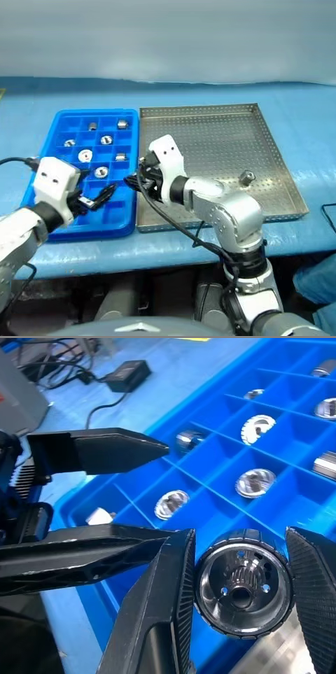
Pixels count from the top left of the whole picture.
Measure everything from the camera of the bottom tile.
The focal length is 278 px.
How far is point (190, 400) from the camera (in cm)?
30.1
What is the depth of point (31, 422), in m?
0.581
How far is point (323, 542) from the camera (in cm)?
8.0
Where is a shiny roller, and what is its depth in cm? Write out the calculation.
Position in the image: (242, 583)
Edge pixels: (206, 550), (280, 624)
Apparent size = √((280 - 206)² + (624 - 550)²) = 105 px
Real size ≈ 3.5 cm
Distance = focal length × real size / apparent size = 278 × 3.5 / 105 = 9.3 cm
